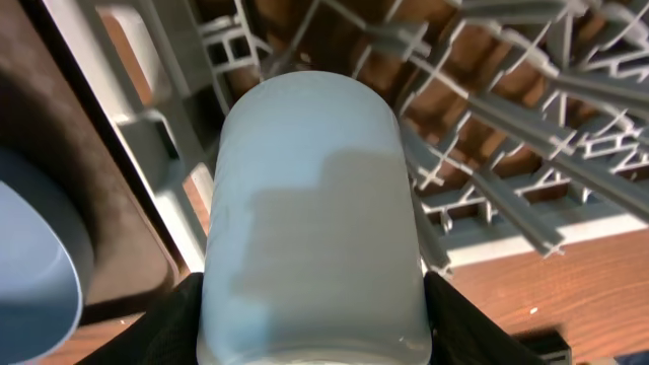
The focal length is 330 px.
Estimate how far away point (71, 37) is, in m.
0.104
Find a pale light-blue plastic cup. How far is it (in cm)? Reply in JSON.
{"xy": [309, 193], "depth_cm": 8.1}
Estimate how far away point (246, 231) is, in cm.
7.9
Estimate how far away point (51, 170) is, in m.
0.229
